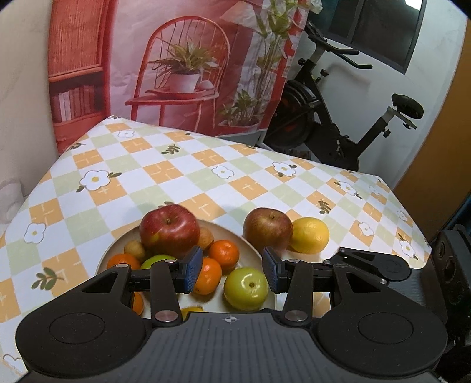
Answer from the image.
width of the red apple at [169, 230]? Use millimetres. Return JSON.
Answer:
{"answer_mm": 66}
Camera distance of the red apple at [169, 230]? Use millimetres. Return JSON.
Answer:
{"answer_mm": 216}
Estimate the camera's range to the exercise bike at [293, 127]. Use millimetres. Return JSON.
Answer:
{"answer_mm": 1369}
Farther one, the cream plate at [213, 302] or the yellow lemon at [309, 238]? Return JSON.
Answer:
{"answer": "yellow lemon"}
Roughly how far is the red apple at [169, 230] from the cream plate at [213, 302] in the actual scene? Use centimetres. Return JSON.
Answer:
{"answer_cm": 9.2}
